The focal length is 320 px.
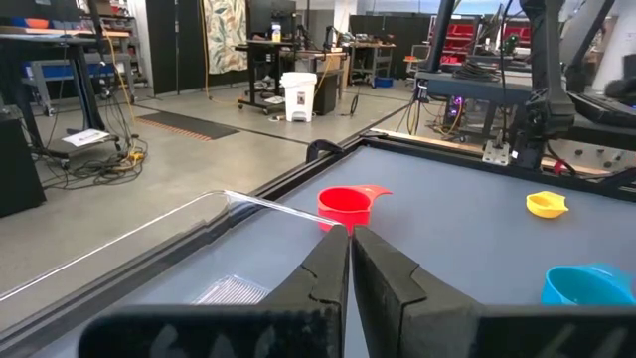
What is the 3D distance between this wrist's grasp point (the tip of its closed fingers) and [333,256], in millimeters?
31

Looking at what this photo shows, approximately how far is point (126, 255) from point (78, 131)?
3.603m

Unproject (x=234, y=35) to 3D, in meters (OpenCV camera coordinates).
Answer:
(-1.456, -2.463, 5.373)

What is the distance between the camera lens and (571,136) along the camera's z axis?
949mm

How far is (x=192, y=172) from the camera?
2.645m

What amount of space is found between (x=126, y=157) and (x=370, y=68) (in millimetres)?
4538

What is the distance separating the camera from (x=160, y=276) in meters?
0.348

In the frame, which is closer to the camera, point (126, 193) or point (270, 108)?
point (126, 193)

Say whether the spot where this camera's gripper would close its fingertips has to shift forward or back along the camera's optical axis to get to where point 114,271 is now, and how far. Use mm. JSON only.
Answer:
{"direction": "forward", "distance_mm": 203}

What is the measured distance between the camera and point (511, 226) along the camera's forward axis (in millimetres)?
494

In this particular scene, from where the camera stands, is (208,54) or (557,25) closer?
(557,25)

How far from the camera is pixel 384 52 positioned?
18.973ft

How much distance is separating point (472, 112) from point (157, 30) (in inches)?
178.51

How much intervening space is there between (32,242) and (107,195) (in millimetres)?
564

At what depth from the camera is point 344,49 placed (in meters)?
5.439

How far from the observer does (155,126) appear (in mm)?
3704

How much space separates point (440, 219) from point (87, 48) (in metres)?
3.579

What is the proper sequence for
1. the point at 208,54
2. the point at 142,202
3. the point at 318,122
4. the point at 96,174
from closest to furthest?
the point at 142,202, the point at 96,174, the point at 318,122, the point at 208,54

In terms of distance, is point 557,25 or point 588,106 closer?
point 557,25

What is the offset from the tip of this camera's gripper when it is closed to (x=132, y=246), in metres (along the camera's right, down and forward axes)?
(-0.186, 0.041, 0.189)

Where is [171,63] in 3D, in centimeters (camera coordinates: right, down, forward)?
(-235.1, -187.0, 502.8)

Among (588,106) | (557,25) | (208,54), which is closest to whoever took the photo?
(557,25)

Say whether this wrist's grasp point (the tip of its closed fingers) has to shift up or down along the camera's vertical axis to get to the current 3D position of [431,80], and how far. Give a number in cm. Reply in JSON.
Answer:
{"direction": "up", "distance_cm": 38.6}

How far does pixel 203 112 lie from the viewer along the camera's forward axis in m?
4.360

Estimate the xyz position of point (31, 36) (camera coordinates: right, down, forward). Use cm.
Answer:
(-215.9, -108.7, 237.8)

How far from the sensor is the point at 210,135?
3522 millimetres

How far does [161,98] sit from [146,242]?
5329 millimetres
